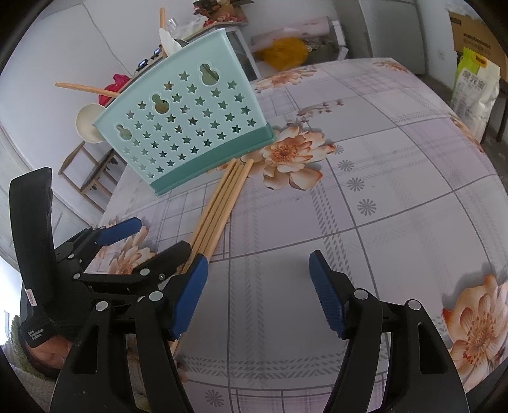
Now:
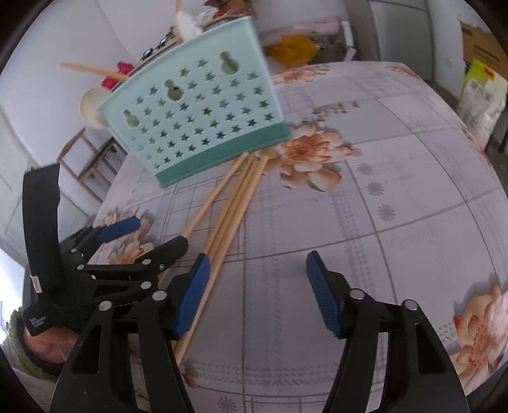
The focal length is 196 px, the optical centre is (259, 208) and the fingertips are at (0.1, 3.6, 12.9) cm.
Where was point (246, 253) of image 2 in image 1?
[231, 252]
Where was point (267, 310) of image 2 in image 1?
[250, 306]
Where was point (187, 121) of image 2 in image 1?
[175, 132]
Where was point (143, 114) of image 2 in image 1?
[135, 127]
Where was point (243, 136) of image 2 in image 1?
[228, 142]
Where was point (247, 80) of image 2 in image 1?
[228, 89]
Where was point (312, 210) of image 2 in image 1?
[294, 208]
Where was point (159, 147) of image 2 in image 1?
[151, 157]
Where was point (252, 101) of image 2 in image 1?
[234, 108]
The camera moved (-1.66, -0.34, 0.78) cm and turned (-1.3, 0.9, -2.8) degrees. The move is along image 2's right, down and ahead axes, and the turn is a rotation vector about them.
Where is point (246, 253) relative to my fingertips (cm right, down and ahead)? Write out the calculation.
In image 1: (231, 252)
Lens distortion: small
Corrected for the turn = (231, 252) rotated by (1.3, -0.9, 2.8) degrees = (226, 246)
Disparity in x = 226 - 246 = -20 px
Pixels from centre = 226 - 259 = -33 px
Depth = (focal length * move right - pixels from centre * move ahead) / disparity = (196 * (-1.66) - (-33) * 0.78) / (-20) = (-325.36 - (-25.74)) / (-20) = -299.62 / (-20) = 15.0 cm
Right of the camera = (x - centre x) * depth / focal length = (246 - 259) * 15.0 / 196 = -1.0 cm
Down from the camera = (y - centre y) * depth / focal length = (253 - 208) * 15.0 / 196 = 3.4 cm
From the fingertips = (right, down, depth) - fingertips = (-1.0, 3.4, 15.0) - (0.1, 3.6, 12.9) = (-1.1, -0.2, 2.1) cm
Would the fingertips close on that exact spot? no
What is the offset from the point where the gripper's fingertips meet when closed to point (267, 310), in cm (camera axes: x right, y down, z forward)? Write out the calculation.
In image 1: (250, 306)
Lens distortion: too large to triangulate
Estimated depth ≈ 11.4 cm
Right of the camera ≈ 0.5 cm
Down from the camera ≈ 6.6 cm
From the fingertips = (right, down, depth) - fingertips = (0.5, 6.6, 11.4) - (0.1, 3.6, 12.9) = (0.4, 3.0, -1.5) cm
Would the fingertips close on that exact spot? no
